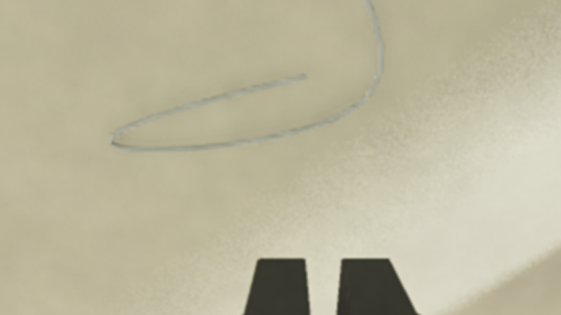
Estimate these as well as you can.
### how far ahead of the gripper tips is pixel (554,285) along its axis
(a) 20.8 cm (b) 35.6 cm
a

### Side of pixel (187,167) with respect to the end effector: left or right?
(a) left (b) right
a

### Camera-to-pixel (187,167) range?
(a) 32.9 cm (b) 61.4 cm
a

